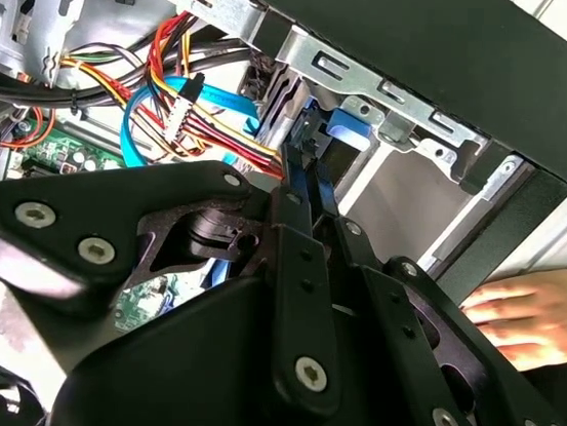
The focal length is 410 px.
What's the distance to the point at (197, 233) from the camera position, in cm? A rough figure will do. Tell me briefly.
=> The point at (197, 233) sits 11 cm from the camera.
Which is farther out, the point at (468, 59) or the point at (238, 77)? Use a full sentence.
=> Of the point at (468, 59) and the point at (238, 77), the more remote from the camera is the point at (238, 77).
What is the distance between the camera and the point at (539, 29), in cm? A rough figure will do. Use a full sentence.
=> The camera is separated from the point at (539, 29) by 13 cm.
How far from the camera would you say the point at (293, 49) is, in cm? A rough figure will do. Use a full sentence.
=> The distance from the camera to the point at (293, 49) is 13 cm.
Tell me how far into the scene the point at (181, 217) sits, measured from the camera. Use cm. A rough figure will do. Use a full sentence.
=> The image puts the point at (181, 217) at a depth of 11 cm.
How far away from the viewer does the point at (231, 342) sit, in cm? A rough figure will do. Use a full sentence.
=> The estimated depth of the point at (231, 342) from the camera is 7 cm.
